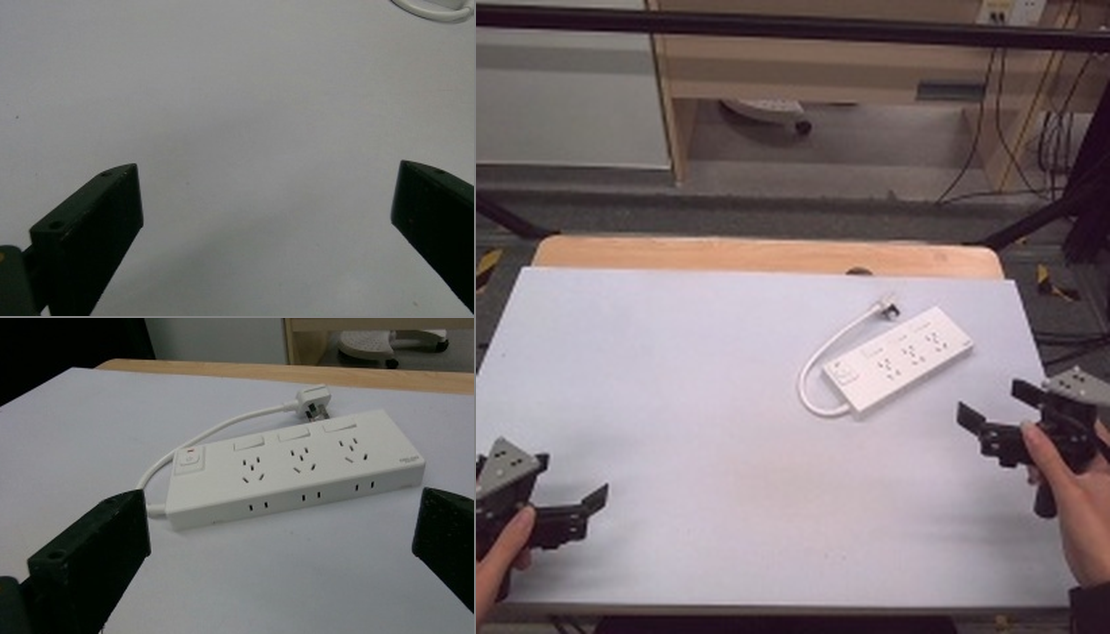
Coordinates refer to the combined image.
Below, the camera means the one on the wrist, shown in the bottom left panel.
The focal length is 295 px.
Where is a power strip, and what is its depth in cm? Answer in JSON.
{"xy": [293, 471], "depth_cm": 24.7}
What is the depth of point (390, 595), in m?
0.18
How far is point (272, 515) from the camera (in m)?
0.25
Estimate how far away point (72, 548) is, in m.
0.06
